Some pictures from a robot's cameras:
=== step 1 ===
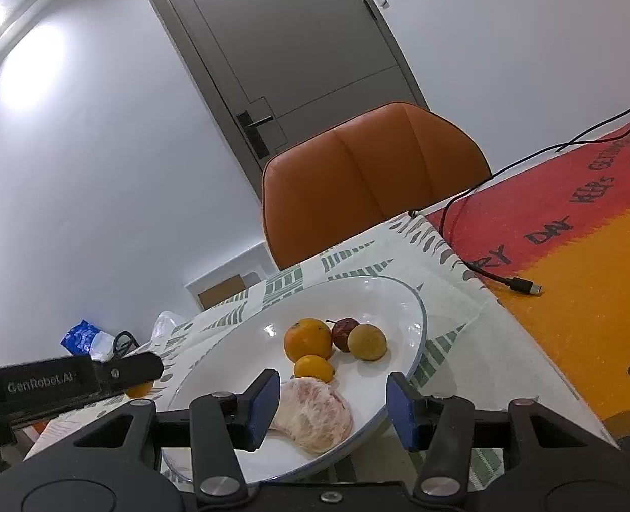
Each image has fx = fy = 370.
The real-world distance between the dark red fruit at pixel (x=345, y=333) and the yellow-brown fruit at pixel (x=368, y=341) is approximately 3 cm.
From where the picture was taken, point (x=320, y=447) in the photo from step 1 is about 19 cm away.
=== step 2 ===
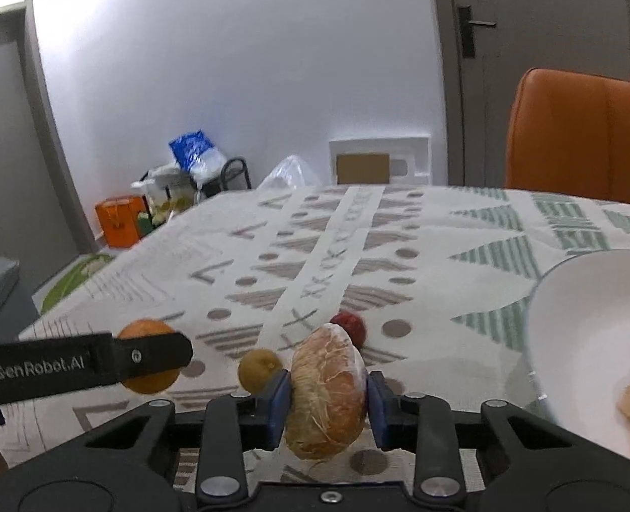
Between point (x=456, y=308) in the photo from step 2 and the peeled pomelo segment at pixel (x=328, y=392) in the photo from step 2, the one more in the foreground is the peeled pomelo segment at pixel (x=328, y=392) in the photo from step 2.
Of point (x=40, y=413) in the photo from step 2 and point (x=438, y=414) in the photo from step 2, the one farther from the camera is point (x=40, y=413) in the photo from step 2.
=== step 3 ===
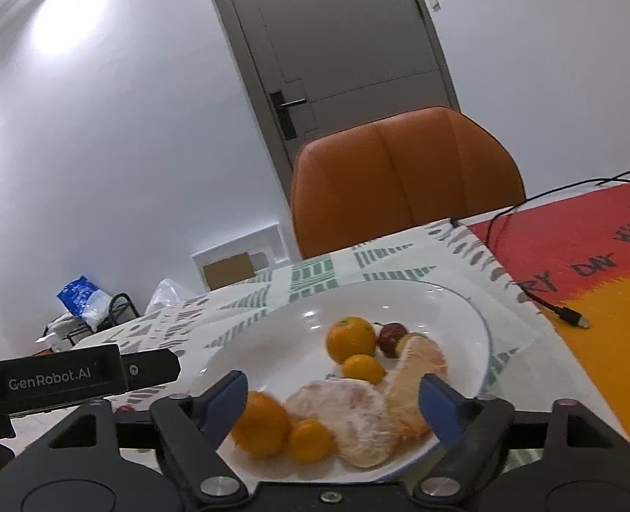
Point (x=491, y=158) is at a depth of 69 cm.
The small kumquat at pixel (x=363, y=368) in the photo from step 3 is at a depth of 24 cm.
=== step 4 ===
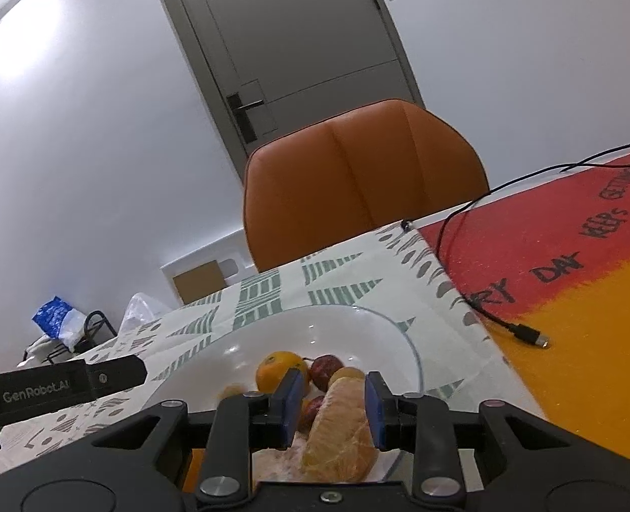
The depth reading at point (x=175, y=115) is 154 cm.
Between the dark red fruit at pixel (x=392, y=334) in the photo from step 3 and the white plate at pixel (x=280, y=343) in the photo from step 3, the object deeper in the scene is the white plate.
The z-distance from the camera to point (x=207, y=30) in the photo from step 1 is 149 cm.
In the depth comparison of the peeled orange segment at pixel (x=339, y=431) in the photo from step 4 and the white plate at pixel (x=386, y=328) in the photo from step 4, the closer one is the peeled orange segment.
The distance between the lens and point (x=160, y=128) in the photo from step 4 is 155 cm.
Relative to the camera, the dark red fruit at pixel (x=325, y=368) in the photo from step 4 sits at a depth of 24 cm.
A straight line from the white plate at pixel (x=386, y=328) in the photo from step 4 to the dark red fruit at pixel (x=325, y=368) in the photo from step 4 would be 5 cm long.
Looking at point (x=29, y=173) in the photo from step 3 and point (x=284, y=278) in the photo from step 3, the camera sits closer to point (x=284, y=278) in the photo from step 3.
